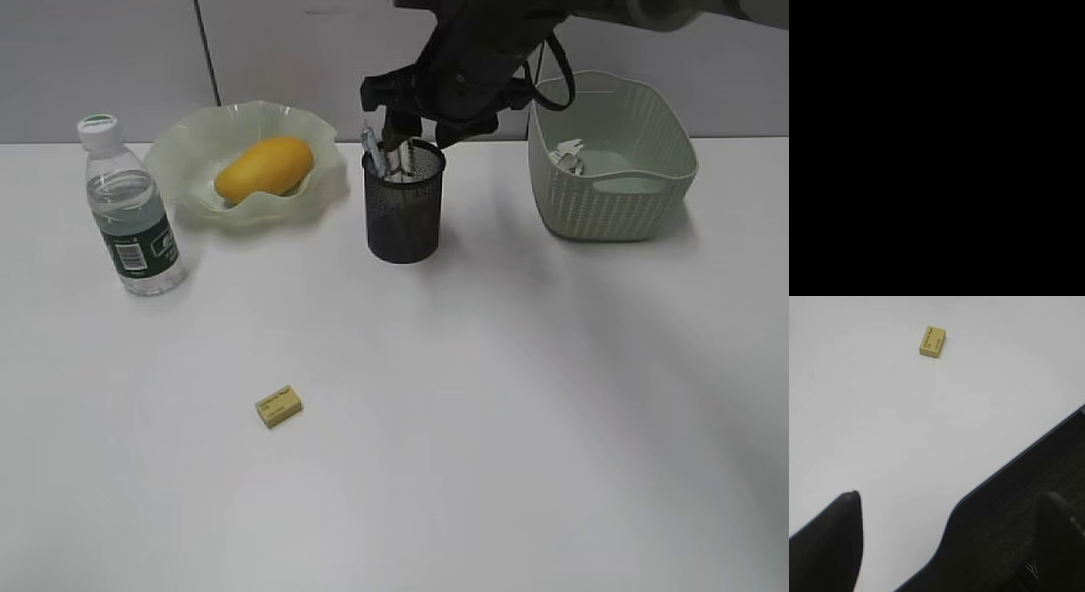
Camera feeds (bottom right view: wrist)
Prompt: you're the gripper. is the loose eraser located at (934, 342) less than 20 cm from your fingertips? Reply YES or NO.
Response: NO

